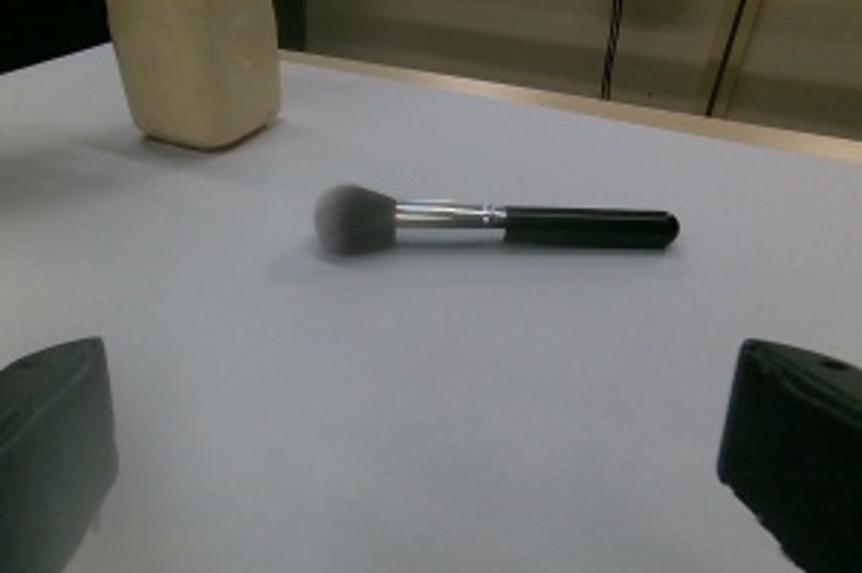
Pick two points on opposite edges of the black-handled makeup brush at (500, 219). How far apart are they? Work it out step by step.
True span ≈ 16.1 cm
Edges: (316, 219), (675, 219)
Span in pixels = 675 - 316 = 359 px
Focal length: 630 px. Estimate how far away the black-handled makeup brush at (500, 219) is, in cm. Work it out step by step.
Distance = focal length * true span / span in pixels = 630 * 16.1 / 359 = 28.3 cm
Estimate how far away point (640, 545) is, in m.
0.17
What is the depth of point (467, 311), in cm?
25.5
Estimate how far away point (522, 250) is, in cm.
29.1
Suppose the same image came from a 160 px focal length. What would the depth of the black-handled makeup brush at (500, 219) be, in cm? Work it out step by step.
Distance = focal length * true span / span in pixels = 160 * 16.1 / 359 = 7.2 cm
